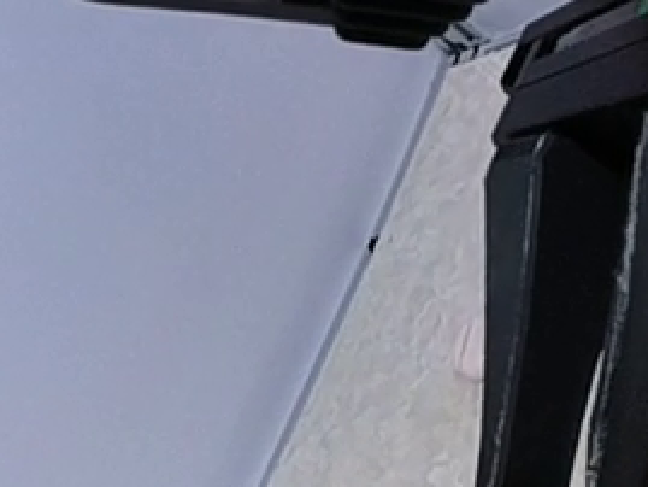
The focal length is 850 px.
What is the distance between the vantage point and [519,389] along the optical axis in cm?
11.2

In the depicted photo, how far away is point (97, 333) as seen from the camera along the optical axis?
2.285 feet

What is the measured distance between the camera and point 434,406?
0.60 m

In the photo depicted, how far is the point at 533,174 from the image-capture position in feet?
0.38

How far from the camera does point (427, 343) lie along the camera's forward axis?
65.4 cm

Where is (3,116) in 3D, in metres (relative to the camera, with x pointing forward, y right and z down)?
(0.664, -0.264, -0.104)

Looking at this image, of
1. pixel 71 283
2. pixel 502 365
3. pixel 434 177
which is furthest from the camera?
pixel 434 177

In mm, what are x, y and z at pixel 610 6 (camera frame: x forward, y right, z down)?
(116, 42, -34)

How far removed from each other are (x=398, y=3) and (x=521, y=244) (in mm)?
39

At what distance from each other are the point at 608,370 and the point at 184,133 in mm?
687

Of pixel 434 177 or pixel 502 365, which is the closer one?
pixel 502 365

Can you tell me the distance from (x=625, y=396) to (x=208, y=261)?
68.0 cm

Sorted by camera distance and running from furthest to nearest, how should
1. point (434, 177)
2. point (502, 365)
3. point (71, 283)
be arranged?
point (434, 177), point (71, 283), point (502, 365)

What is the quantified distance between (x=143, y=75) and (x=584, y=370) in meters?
0.67

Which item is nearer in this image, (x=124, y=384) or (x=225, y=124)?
(x=124, y=384)

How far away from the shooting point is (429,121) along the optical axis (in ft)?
2.72

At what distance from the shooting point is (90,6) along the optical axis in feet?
2.32

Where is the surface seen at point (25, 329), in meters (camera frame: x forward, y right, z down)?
(0.665, -0.243, 0.072)

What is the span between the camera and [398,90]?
87.5 cm

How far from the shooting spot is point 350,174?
2.747 ft

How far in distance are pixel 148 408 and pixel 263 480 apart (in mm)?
123

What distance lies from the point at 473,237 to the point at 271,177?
0.21 m
